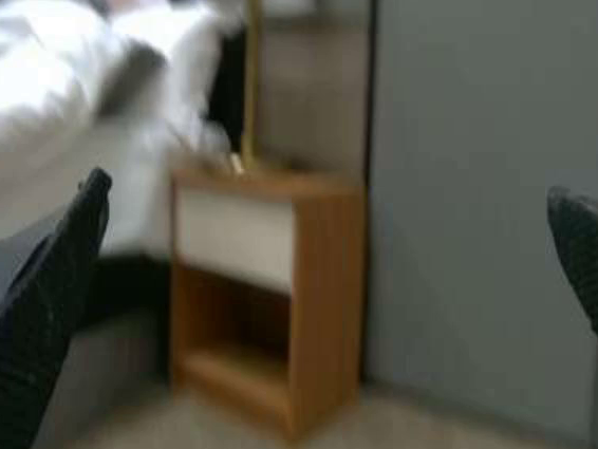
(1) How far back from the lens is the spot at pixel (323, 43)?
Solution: 1.39 m.
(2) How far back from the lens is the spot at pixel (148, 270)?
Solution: 1.29 m.
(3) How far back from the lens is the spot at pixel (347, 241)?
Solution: 1.26 m.
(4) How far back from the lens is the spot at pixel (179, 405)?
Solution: 1.24 m.
